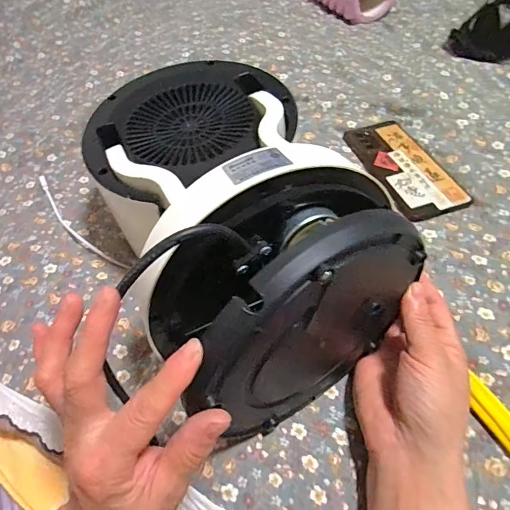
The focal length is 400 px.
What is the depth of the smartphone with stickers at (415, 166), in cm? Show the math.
Endpoints: (358, 127), (445, 214)
True size ≈ 15.0 cm
Size in the image = √((445 − 358)² + (214 − 127)²) = 123 px
Distance from the camera = focal length × true size / size in the image = 400 × 15.0 / 123 = 48.8 cm
